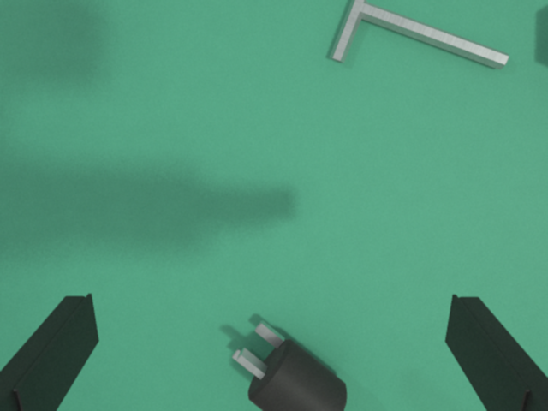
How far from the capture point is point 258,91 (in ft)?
0.749

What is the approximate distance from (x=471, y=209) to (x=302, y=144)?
95 millimetres

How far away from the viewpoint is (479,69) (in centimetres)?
21.0

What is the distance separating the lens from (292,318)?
247mm

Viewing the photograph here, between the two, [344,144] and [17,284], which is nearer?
[344,144]

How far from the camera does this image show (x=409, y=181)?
224 mm

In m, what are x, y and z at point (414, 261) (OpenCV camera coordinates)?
(0.077, 0.031, 0.231)

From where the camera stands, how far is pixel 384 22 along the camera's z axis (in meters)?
0.208

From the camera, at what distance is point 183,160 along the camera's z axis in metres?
0.241

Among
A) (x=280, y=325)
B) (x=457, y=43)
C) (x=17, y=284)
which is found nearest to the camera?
(x=457, y=43)

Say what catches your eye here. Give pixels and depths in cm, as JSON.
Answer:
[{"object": "plug", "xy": [290, 378], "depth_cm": 21.7}, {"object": "hex key", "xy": [412, 31], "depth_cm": 20.6}]

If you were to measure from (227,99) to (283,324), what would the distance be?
5.20 inches

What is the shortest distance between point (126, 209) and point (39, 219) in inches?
2.28

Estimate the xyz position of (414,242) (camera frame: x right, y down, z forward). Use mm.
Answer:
(76, 20, 229)

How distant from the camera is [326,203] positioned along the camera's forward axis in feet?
0.764

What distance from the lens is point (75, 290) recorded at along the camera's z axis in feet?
0.874

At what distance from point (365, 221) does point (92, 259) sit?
16.6cm

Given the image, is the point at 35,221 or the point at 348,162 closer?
the point at 348,162
